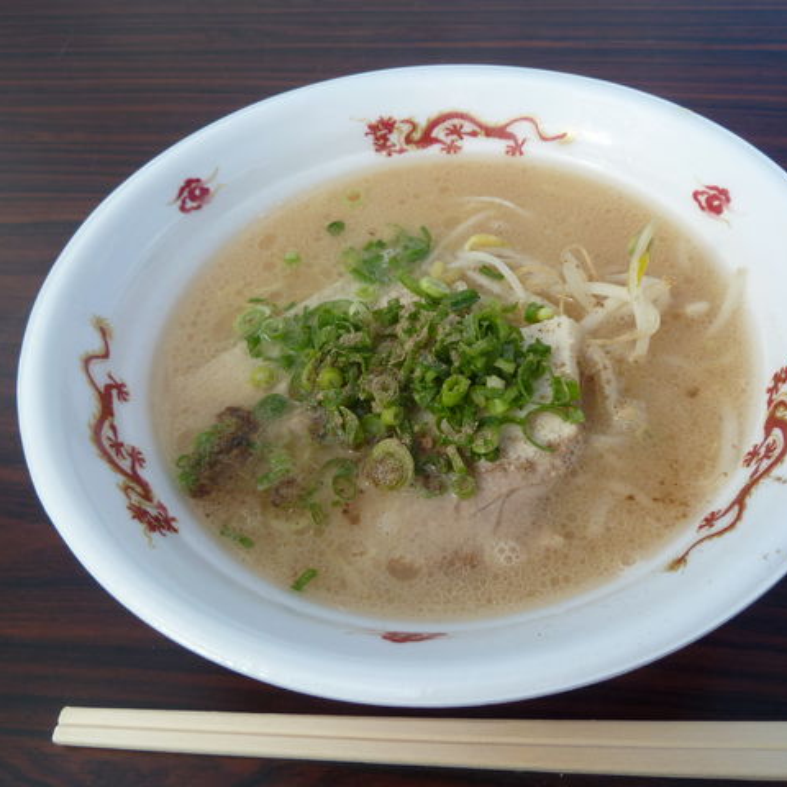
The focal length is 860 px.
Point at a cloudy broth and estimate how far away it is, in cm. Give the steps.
Pixel: (446, 536)
Edge pixels: (156, 384), (756, 404)
Size in pixels = sqrt((756 - 156)**2 + (404 - 384)**2) = 600 px
Real size ~ 16.7 cm
Depth = focal length * real size / size in pixels = 860 * 16.7 / 600 = 23.9 cm
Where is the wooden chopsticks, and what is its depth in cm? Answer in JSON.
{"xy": [532, 746], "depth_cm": 18.9}
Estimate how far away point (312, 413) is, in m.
0.24
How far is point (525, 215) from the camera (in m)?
0.29
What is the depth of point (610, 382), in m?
0.24
